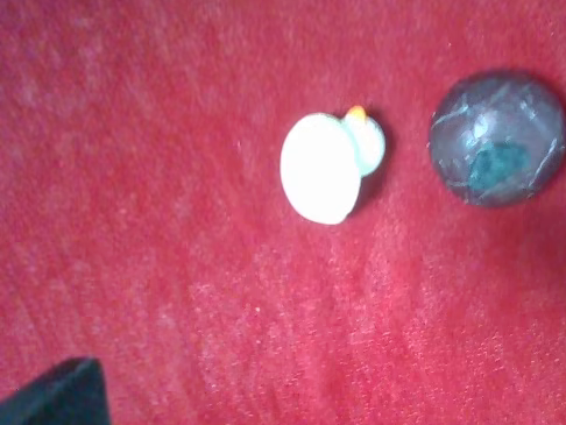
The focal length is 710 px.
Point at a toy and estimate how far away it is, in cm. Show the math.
Location: (497, 130)
Endpoints: (498, 71), (498, 205)
Span in the image = 205 − 71 = 134 px
Physical span ≈ 5.5 cm
Depth = focal length × physical span ÷ span in the image = 710 × 5.5 ÷ 134 = 29.1 cm
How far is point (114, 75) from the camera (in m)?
0.33
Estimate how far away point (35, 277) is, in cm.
34.6
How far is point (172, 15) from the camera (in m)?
0.33
